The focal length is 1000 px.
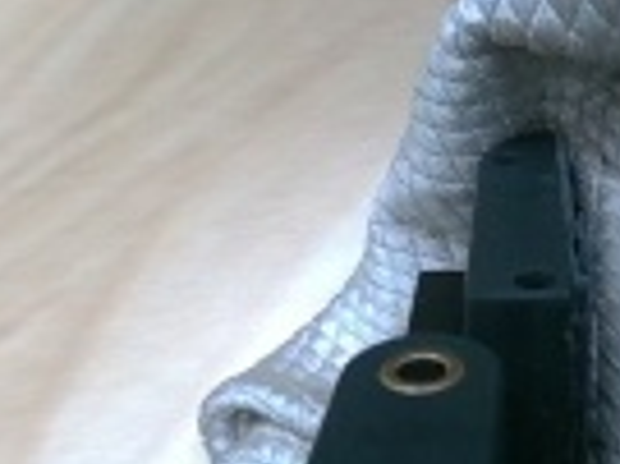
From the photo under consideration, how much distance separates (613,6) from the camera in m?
0.086

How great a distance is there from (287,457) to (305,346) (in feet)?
0.041

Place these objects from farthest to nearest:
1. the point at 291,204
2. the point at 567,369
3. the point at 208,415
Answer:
1. the point at 291,204
2. the point at 208,415
3. the point at 567,369

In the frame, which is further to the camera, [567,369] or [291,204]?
[291,204]

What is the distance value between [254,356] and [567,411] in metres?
0.060

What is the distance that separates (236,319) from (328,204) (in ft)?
0.064

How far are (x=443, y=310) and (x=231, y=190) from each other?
58 mm

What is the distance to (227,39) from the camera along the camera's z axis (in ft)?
0.524

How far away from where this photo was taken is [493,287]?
0.246 feet

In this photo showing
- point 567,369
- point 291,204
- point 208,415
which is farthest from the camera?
point 291,204

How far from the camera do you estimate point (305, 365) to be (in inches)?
4.47

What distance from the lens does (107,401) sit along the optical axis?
0.133 metres

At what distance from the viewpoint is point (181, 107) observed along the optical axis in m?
0.155

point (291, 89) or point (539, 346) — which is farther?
point (291, 89)

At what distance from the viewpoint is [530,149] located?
9.6cm

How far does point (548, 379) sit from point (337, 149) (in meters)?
0.073

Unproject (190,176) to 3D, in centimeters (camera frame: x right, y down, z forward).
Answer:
(-1.6, -0.8, 14.7)

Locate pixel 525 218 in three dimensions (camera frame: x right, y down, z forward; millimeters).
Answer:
(18, -1, 84)

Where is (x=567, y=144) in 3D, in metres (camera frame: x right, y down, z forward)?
(0.026, -0.009, 0.097)

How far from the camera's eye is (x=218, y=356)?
0.429 feet

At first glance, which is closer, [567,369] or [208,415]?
[567,369]

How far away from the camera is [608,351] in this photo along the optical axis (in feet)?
0.285
